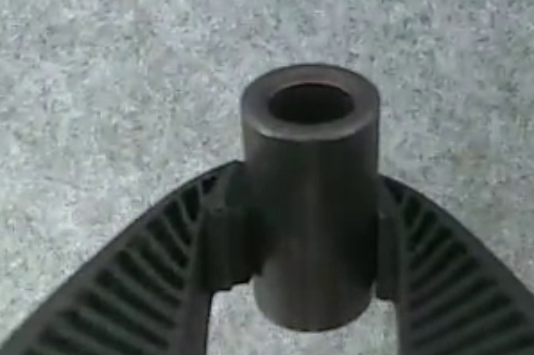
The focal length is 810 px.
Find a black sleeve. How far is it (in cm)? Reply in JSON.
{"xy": [309, 171], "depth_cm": 11.4}
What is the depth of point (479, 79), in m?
0.23
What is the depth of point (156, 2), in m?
0.25
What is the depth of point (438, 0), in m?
0.24
